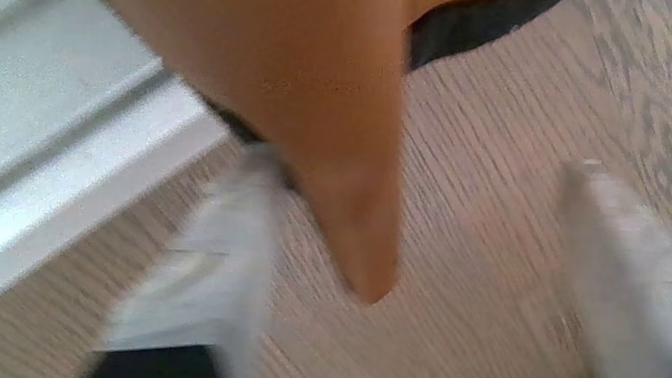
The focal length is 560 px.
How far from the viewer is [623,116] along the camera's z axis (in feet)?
1.155

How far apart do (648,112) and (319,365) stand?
26.7 cm

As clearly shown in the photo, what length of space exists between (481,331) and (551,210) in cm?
9.4

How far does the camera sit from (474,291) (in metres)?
0.362

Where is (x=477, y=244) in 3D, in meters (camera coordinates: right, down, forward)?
(0.091, 0.035, 0.353)

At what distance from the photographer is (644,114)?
13.96 inches

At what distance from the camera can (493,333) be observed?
376 mm

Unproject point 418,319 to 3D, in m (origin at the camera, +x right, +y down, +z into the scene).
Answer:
(0.053, 0.083, 0.354)

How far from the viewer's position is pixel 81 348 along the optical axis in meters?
0.291

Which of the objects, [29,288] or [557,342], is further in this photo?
[557,342]

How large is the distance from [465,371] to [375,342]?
0.076 meters

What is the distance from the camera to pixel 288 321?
0.324m

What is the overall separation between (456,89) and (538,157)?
7.5 cm

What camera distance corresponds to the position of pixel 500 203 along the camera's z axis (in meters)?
0.350

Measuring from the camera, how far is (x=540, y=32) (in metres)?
0.326

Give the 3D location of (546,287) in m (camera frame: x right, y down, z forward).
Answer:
(0.147, 0.068, 0.380)

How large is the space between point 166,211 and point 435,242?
0.158 meters

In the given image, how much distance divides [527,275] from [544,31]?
15.9 centimetres

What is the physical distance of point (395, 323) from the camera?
1.143 ft
